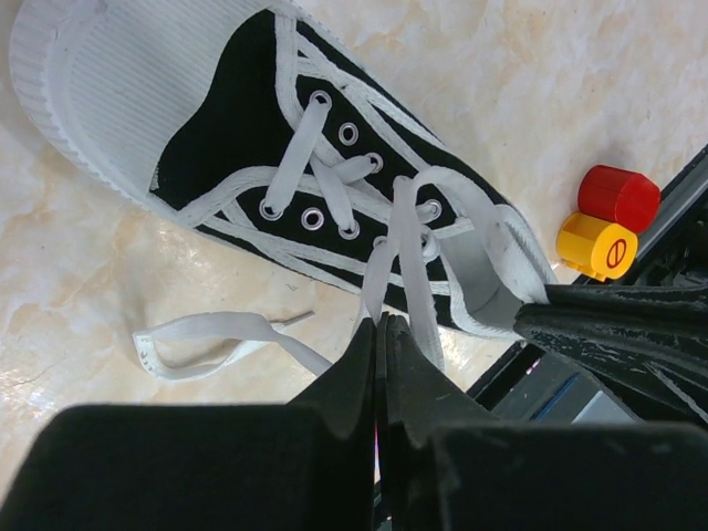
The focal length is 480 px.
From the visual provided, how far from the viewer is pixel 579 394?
0.454 m

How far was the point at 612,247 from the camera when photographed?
34.3 centimetres

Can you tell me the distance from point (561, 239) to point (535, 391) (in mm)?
145

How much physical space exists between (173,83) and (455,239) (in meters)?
0.120

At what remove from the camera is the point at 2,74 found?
16.5 centimetres

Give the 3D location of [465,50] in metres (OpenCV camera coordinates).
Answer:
(0.060, -0.116, 0.253)

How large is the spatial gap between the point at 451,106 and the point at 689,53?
249mm

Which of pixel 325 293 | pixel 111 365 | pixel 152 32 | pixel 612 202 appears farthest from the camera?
pixel 612 202

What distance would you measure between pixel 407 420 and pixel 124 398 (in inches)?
7.68

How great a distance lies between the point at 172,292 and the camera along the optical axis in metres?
0.221

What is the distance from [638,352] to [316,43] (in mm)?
146

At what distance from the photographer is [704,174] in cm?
43.9

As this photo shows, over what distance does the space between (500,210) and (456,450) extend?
184mm

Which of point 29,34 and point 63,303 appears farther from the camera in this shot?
point 63,303

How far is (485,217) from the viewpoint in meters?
0.191

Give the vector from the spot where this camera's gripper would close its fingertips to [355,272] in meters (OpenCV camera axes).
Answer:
(-0.009, -0.017, 0.042)

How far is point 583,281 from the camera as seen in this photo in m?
0.398

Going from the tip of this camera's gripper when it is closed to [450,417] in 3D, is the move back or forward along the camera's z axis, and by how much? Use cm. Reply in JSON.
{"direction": "back", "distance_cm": 7.3}

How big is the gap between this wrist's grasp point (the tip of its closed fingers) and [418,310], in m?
0.015

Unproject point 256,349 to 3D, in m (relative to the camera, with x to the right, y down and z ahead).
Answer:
(-0.051, 0.044, 0.254)

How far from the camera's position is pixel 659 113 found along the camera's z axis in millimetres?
368

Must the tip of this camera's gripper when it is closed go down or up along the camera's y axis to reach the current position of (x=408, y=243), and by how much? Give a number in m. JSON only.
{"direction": "up", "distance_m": 0.026}

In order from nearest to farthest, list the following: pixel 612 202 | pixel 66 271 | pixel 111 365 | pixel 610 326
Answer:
pixel 610 326
pixel 66 271
pixel 111 365
pixel 612 202

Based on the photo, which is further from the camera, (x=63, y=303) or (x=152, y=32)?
(x=63, y=303)

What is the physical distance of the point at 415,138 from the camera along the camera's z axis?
195mm

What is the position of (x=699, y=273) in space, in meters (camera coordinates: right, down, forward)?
(0.335, 0.008, 0.438)
